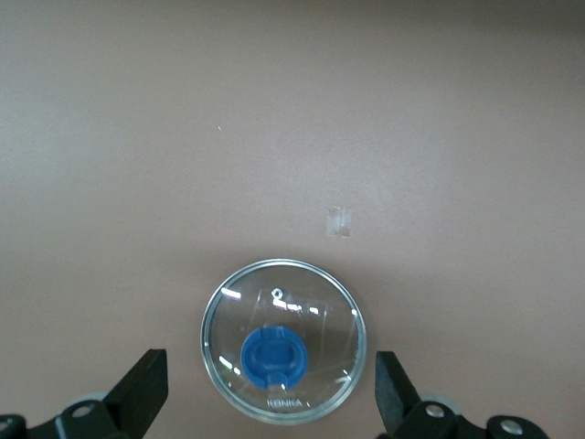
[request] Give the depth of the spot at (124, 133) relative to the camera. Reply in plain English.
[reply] Its depth is about 38.4 centimeters.
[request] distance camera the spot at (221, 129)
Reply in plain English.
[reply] That's 37.3 centimeters.
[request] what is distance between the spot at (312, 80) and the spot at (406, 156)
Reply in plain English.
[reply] roughly 12.4 centimeters
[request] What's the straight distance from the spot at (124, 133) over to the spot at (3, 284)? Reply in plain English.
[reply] Close to 22.6 centimeters.
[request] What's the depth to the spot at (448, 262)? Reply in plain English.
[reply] The depth is 35.2 centimeters.
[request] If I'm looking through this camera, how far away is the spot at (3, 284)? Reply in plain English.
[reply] 40.3 centimeters from the camera.
